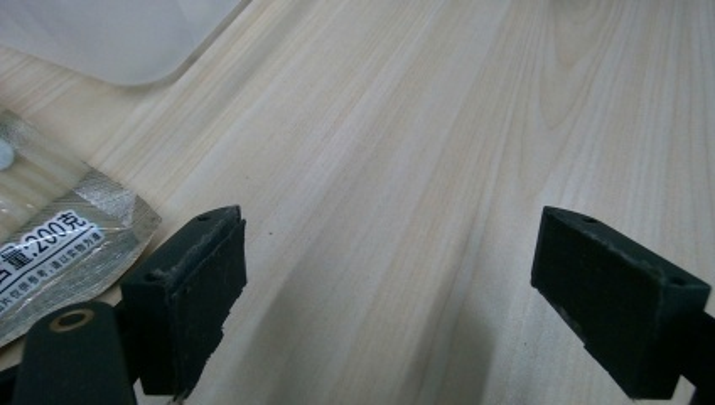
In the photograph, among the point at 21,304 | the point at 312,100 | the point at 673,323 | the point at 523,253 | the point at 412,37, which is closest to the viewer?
the point at 673,323

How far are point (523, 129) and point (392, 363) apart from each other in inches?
4.40

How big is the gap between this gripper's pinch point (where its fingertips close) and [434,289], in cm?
2.8

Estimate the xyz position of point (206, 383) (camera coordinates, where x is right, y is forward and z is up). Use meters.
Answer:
(-0.044, 0.106, -0.053)

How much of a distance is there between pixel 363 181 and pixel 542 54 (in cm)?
11.9

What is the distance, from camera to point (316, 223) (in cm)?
13.2

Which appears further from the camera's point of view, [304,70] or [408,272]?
[304,70]

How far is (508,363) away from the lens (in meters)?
0.112

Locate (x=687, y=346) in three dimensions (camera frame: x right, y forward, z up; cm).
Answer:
(5.7, 6.2, -2.5)

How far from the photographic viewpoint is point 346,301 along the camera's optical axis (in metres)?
0.120

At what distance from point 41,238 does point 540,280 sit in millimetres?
142

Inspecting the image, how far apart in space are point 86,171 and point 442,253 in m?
0.129

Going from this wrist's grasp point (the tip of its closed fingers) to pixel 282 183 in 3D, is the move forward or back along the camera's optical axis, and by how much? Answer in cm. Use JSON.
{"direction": "forward", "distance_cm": 2.7}

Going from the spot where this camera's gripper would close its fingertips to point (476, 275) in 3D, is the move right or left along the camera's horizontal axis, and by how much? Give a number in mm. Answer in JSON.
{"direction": "right", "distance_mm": 31}

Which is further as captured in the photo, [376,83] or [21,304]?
[376,83]

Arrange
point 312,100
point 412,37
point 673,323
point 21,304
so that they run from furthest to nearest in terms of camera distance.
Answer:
point 412,37, point 312,100, point 21,304, point 673,323

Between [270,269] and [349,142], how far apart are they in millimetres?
60

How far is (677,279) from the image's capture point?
6.2 centimetres

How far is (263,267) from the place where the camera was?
4.88 inches

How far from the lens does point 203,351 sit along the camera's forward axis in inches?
2.83

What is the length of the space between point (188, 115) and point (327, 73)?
64 millimetres

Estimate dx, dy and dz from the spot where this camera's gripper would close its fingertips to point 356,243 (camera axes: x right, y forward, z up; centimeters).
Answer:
(-1.0, 1.6, -0.7)

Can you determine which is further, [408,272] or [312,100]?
[312,100]

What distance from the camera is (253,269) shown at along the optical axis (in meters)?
0.124

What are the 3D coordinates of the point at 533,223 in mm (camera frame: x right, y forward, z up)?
(66, 136, -8)

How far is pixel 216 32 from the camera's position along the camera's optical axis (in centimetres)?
17.8

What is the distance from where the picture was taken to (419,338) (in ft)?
0.377
